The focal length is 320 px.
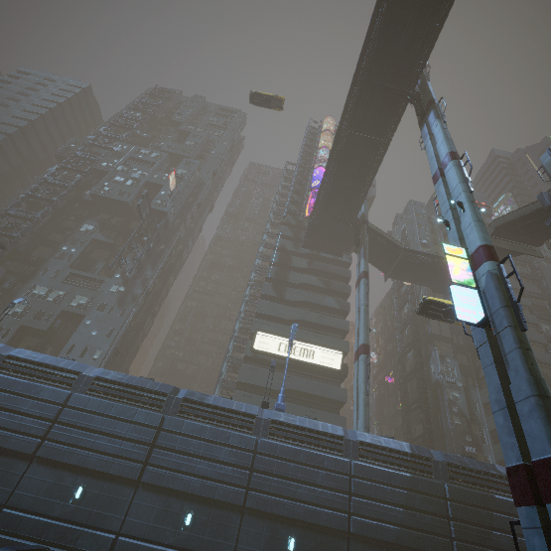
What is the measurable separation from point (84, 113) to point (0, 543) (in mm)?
86879

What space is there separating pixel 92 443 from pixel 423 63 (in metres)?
38.9

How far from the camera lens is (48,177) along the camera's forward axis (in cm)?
4958

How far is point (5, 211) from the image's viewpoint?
43580 mm

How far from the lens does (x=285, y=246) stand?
47.7 meters

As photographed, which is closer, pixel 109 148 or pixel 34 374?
pixel 34 374

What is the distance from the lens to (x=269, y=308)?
40.2m

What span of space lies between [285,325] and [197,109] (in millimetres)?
59981

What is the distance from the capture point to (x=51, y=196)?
48.7 metres

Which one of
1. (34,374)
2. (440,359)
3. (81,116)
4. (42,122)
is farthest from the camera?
(81,116)

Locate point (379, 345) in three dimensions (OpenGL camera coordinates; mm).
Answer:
(18926, -12790, -57529)

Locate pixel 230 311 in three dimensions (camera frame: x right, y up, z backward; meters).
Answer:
(-9.76, -7.83, -69.54)

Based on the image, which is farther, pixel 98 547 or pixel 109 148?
pixel 109 148

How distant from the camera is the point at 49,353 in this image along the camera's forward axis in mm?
38257

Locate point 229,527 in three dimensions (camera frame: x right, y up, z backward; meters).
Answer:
(-2.45, -13.54, -17.00)

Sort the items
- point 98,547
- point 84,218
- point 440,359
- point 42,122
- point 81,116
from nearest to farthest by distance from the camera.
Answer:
point 98,547
point 440,359
point 84,218
point 42,122
point 81,116

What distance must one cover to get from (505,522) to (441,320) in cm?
1260

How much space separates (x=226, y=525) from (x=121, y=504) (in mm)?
5732

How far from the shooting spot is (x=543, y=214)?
90.9 feet

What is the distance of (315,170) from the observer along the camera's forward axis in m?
63.2

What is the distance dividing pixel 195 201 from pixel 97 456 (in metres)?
44.0

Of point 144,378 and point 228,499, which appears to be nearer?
point 228,499

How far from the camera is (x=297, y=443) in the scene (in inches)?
803
